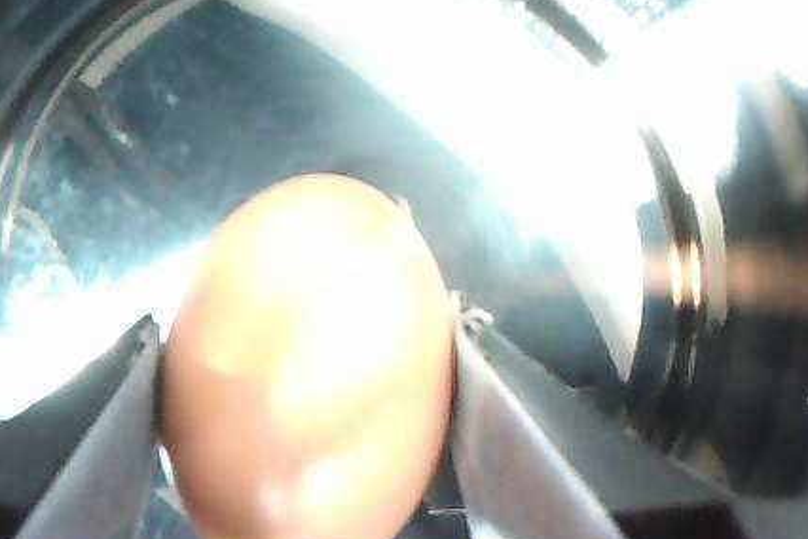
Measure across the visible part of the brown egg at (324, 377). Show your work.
Physical size ~ 4.0 cm
Opposite edges: (164, 377), (452, 377)
Apparent size = 452 - 164 = 288 px
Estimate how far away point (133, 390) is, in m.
0.107
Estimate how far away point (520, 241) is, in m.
0.166
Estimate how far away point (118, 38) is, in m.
0.166
